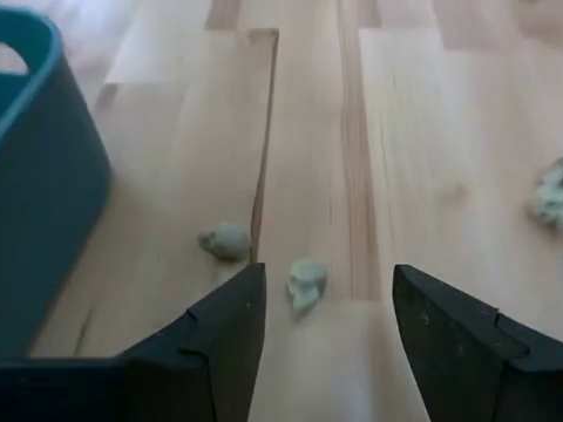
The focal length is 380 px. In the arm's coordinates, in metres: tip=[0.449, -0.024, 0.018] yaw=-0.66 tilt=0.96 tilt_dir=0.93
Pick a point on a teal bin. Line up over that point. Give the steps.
Teal bin: pixel (0, 211)
Spot straight below the gripper: (328, 307)
Offset right in the image ≈ -0.087 m
Offset up in the image ≈ 0.010 m
Image right, in the arm's axes = (cos(yaw), sin(yaw)) = (cos(-0.66), sin(-0.66)) = (0.790, -0.613)
Image up, in the arm's axes = (-sin(yaw), cos(yaw)) = (0.613, 0.790)
Move = offset right * image right + offset up * image up = -0.087 * (0.790, -0.613) + 0.010 * (0.613, 0.790) = (-0.063, 0.061) m
New position = tip + move = (0.449, -0.024) + (-0.063, 0.061) = (0.386, 0.037) m
Distance to move = sqrt((-0.063)^2 + 0.061^2) = 0.088 m
Lined up already (within 0.02 m)? 0.088 >= 0.02, so no
